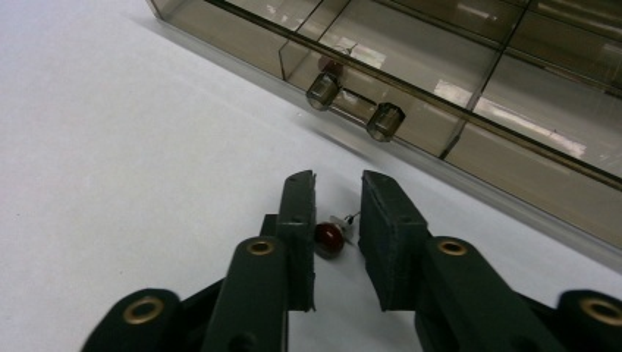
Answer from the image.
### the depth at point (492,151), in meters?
Approximately 0.099 m.

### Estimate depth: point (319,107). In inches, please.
Approximately 4.6 in.

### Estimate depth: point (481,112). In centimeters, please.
Approximately 12.9 cm.

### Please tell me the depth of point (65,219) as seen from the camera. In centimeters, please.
Approximately 11.5 cm.

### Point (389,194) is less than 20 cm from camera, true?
Yes.

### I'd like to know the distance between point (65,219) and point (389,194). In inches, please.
Approximately 4.5 in.

